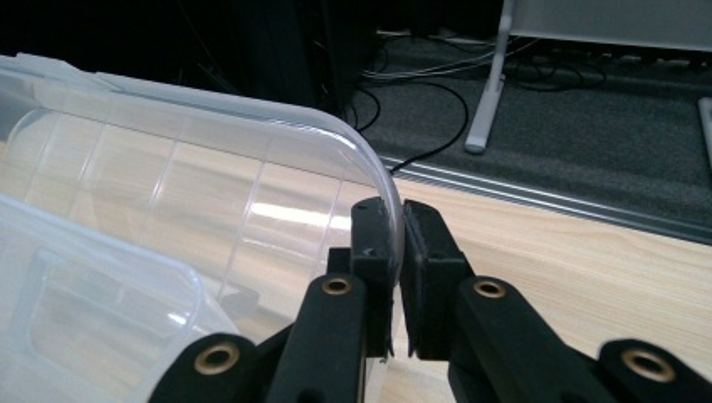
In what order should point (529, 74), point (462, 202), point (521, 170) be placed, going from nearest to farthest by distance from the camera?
point (462, 202)
point (521, 170)
point (529, 74)

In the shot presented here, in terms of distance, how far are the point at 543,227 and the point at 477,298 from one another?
271mm

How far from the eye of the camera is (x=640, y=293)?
0.259 metres

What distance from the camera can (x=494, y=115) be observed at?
4.607 ft

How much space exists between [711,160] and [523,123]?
0.586 meters

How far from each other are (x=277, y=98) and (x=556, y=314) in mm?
1344

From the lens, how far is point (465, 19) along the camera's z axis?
175.4 centimetres

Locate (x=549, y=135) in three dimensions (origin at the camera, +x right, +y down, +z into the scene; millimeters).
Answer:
(725, -248, 1358)

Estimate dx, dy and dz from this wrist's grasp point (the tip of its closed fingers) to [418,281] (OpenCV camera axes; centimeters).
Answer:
(0.5, 1.0, -3.5)

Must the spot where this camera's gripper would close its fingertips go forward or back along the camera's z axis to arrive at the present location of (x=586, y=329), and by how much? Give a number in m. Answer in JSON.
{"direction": "forward", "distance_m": 0.134}

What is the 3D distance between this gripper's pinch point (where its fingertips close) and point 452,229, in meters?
0.213

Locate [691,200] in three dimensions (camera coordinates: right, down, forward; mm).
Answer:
(1028, -3, 1112)

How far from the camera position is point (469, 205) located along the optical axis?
12.84 inches

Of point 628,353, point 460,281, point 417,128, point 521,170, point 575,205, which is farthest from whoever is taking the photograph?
point 417,128

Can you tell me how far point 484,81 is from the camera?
5.227 ft

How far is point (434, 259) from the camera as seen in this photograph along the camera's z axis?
0.076m

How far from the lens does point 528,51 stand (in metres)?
1.688

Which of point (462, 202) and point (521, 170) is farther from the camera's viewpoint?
point (521, 170)

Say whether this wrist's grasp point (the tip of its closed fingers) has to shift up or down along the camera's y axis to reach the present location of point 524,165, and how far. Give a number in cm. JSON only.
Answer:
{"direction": "up", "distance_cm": 13.3}

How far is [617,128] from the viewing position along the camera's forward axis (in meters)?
1.341

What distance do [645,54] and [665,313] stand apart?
1.816 metres

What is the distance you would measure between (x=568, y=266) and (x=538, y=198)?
3.261 feet

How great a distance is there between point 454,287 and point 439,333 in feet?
0.036

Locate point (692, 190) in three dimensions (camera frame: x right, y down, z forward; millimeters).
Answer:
(1054, -34, 1135)

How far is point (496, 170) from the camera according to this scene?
4.181ft

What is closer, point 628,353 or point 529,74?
point 628,353

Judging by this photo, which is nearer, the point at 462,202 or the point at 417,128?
the point at 462,202
